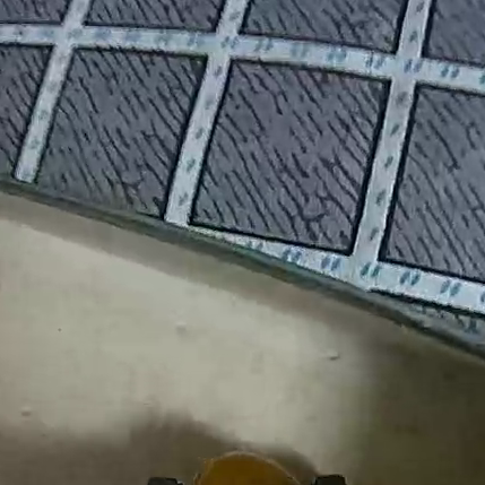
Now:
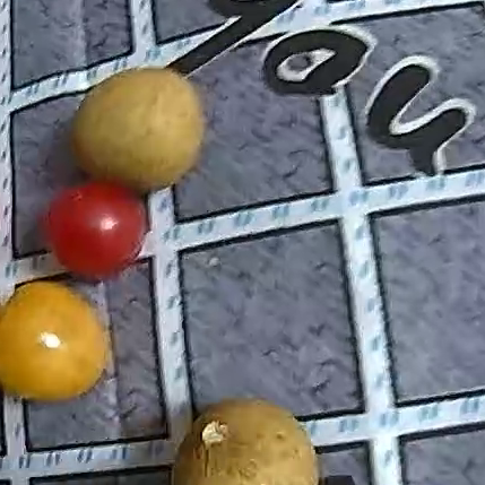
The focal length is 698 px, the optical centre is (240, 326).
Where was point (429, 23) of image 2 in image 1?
out of view
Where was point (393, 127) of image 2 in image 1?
out of view
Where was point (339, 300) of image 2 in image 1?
out of view
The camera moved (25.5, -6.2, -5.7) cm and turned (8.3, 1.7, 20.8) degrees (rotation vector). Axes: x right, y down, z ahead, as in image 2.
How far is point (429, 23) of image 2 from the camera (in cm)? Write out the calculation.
Same point in image 1: out of view, so can't triangulate
Depth by eye ≈ 13.3 cm
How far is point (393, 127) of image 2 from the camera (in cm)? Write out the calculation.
Same point in image 1: out of view, so can't triangulate
Depth by eye ≈ 13.3 cm
